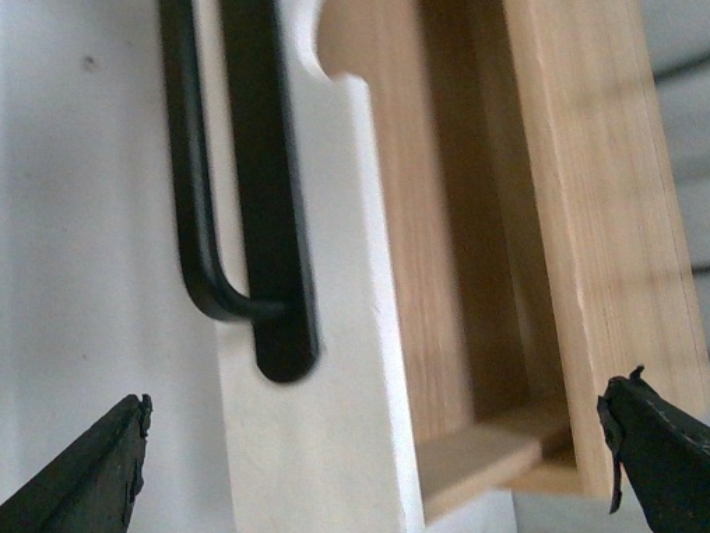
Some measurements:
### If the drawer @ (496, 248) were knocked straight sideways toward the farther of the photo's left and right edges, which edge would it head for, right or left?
Left.

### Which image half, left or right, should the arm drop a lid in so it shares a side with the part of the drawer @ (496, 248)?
Right.

